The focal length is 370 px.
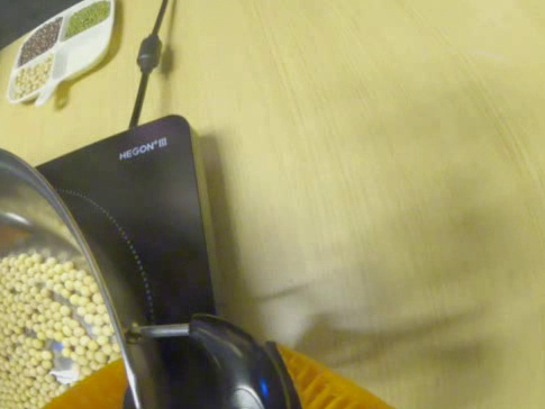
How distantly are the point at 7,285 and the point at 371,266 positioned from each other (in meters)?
0.234

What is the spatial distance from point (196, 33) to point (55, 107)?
0.171 meters

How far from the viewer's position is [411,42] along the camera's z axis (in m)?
0.251

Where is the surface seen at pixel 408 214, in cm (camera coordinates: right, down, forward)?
(8.4, 0.6, 21.2)

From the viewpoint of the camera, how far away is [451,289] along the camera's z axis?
19.1 centimetres

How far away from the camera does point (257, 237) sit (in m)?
0.227

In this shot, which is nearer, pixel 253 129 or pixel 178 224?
pixel 178 224

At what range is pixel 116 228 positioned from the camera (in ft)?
0.620

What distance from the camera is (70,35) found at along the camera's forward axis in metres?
0.330

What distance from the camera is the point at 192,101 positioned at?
0.904 ft

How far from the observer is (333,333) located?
19.8cm

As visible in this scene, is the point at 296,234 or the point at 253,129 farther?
the point at 253,129

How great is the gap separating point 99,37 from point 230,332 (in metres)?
0.363

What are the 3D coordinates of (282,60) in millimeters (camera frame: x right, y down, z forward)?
(12, -132, 270)

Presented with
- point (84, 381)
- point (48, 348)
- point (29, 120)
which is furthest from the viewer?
point (29, 120)

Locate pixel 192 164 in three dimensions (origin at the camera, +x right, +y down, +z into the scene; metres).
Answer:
(-0.044, -0.025, 0.195)

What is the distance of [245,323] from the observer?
0.211 meters

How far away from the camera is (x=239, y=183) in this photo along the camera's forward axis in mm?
243

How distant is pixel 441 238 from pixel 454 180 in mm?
44

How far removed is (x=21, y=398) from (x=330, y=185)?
0.263 m

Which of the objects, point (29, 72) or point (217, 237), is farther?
point (29, 72)

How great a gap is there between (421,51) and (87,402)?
0.317 metres

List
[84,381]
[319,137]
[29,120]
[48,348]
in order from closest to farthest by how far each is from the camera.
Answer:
[84,381] → [48,348] → [319,137] → [29,120]
